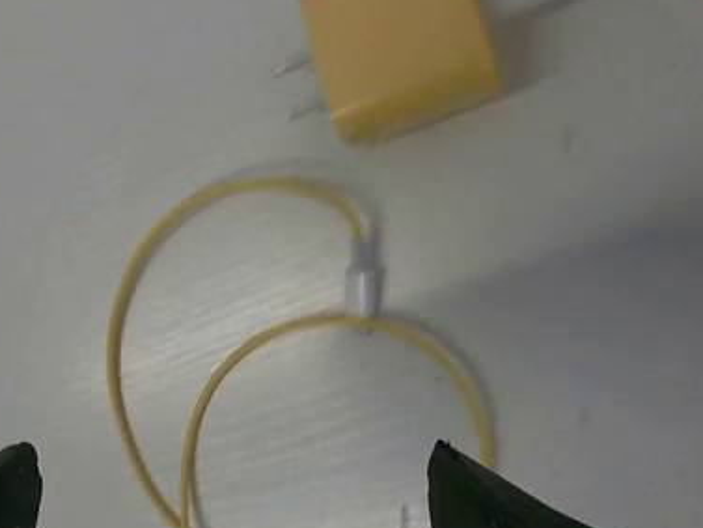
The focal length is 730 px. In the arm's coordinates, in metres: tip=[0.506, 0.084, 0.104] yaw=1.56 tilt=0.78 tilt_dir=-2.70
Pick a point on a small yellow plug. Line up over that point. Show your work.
Small yellow plug: pixel (403, 58)
Spot straight below the gripper: (353, 383)
Gap right in the picture ≈ 0.019 m
Gap up in the picture ≈ 0.088 m
Picture right, in the arm's axes = (cos(yaw), sin(yaw)) = (cos(1.56), sin(1.56)) = (0.011, 1.000)
Picture up, in the arm's axes = (-sin(yaw), cos(yaw)) = (-1.000, 0.011)
Move = gap right × picture right + gap up × picture up = 0.019 × (0.011, 1.000) + 0.088 × (-1.000, 0.011) = (-0.088, 0.020) m
Target = tip + move = (0.506, 0.084) + (-0.088, 0.020) = (0.418, 0.104) m
Distance to move = √((-0.088)² + 0.020²) = 0.090 m
Lined up already (within 0.02 m)? 0.090 ≥ 0.02, so no
